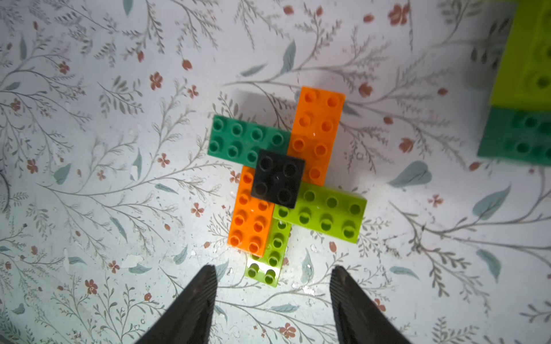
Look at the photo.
**you need to point at the black brick at x=277, y=178 - up or down in your camera picture?**
up

**Moving forward 0.035 meters along where it's aimed, does the hand stay short of the black brick at x=277, y=178?**
yep

